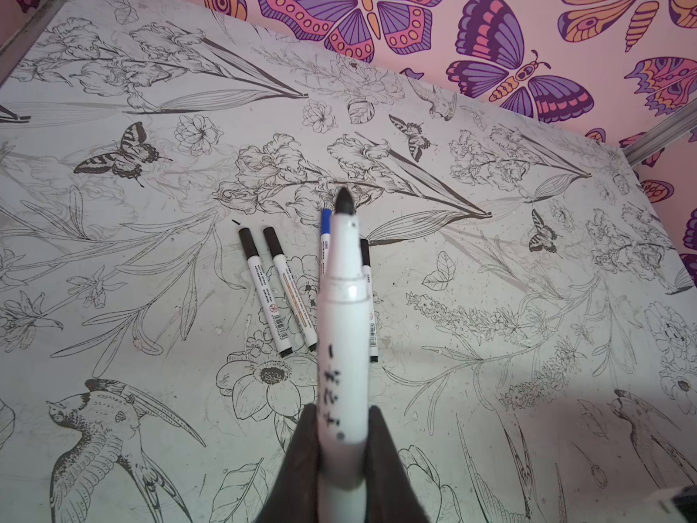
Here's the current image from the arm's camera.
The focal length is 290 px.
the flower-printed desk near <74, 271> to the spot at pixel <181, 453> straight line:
18 centimeters
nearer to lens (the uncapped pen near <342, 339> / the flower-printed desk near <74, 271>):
the uncapped pen
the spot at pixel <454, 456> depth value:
31 centimeters
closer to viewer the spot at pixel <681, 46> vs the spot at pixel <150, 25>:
the spot at pixel <150, 25>
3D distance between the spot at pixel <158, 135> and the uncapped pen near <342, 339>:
39 centimeters
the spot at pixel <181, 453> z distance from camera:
24 centimeters
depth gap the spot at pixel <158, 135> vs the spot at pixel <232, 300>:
5 centimeters
